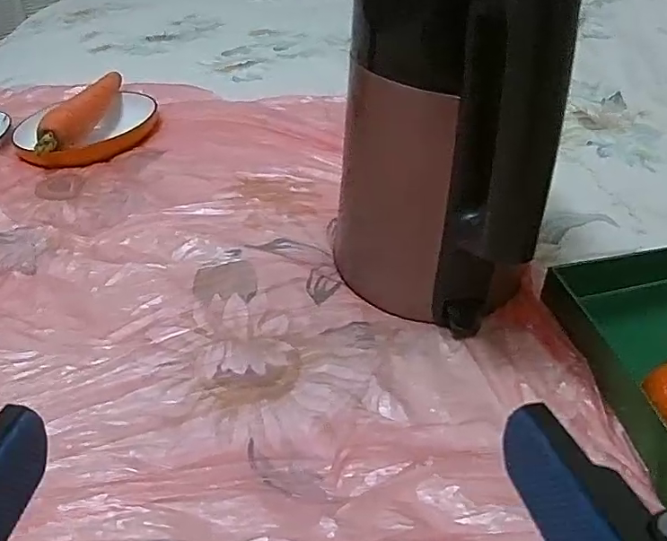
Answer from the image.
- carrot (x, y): x=81, y=113
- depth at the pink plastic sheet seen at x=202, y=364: 12.1 inches
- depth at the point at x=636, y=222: 17.2 inches
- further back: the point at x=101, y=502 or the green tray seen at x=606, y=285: The green tray seen at x=606, y=285
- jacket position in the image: Not in the image
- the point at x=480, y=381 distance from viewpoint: 12.1 inches
